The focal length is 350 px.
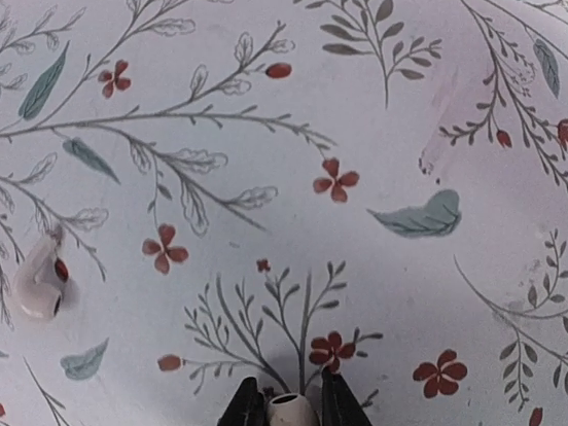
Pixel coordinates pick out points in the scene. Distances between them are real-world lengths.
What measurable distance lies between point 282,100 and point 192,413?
102 millimetres

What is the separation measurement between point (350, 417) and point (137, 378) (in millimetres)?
70

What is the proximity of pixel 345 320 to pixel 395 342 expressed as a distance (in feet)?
0.055

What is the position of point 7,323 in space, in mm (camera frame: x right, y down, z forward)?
(-110, 44, 105)

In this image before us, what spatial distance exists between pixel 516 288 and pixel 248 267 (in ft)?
0.276

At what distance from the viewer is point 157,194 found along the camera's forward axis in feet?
0.338

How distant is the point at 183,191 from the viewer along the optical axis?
0.102 metres

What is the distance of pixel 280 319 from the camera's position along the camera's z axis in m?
0.098

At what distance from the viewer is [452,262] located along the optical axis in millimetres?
95

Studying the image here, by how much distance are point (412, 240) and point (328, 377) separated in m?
0.045

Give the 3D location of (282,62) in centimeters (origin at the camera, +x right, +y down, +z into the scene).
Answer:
(-0.1, -4.7, 10.3)

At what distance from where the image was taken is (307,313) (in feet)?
0.319

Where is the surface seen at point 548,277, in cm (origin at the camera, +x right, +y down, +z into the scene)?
(8.7, 2.1, 9.2)

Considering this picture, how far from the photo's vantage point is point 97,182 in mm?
105

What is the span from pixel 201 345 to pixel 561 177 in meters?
0.130

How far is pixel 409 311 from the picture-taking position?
0.095 metres

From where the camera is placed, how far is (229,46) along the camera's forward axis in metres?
0.105

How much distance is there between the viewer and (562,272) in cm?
9.1

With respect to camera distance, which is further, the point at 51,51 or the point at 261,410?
the point at 51,51
